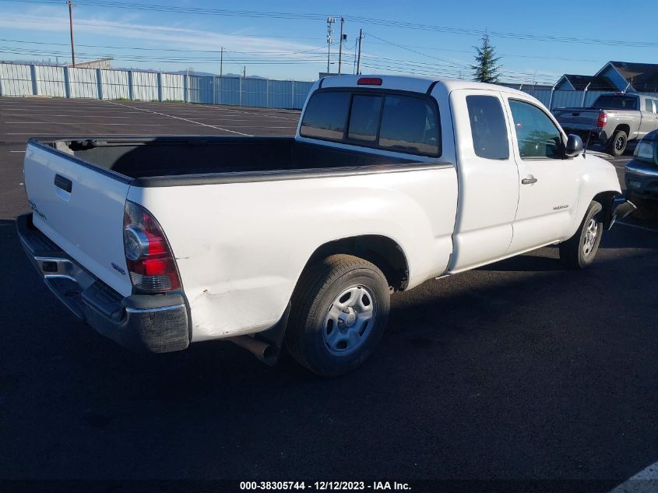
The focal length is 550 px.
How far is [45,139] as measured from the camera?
4051 mm

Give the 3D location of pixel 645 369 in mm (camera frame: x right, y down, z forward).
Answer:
(2244, 871, 3908)

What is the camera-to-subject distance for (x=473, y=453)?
9.58ft

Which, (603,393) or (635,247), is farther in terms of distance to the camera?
(635,247)

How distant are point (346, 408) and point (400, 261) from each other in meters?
1.06

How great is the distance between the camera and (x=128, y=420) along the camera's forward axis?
3074mm

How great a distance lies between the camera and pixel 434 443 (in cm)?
299

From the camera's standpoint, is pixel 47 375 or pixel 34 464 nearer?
pixel 34 464

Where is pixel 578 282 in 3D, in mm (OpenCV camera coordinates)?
(2574, 369, 5684)

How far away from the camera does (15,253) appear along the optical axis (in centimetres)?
561

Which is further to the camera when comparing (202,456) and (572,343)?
(572,343)

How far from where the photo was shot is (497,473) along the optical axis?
2.79m

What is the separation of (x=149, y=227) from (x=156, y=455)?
1.18 m

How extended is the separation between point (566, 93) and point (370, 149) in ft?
104

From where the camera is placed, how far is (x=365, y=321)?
3709 millimetres

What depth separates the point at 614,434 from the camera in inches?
123

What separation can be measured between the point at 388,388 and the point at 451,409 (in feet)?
1.37

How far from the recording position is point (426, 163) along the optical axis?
3.80 meters

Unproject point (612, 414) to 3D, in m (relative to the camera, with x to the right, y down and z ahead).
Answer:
(1.71, 1.02, 3.33)

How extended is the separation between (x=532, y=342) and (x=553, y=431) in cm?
120

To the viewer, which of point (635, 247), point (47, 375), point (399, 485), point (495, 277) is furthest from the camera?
point (635, 247)

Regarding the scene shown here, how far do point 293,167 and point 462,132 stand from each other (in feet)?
6.28

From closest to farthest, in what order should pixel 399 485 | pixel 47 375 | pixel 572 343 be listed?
pixel 399 485 < pixel 47 375 < pixel 572 343
